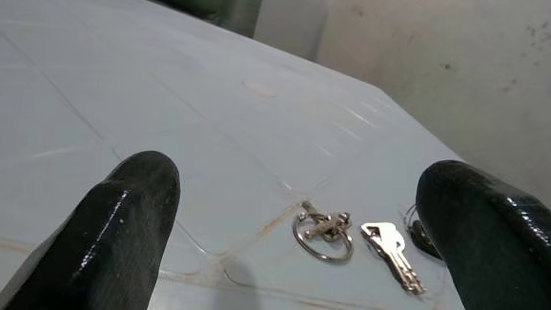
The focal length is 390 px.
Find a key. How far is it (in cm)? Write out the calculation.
Position in the image: (387, 241)
Edge pixels: (372, 223), (424, 289)
Apparent span = sqrt((424 - 372)^2 + (289 - 223)^2) = 84 px
True span ≈ 5.7 cm
Distance from the camera = focal length * true span / apparent span = 390 * 5.7 / 84 = 26.5 cm
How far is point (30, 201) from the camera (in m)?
0.185
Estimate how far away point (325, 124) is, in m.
0.508
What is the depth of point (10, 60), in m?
0.313
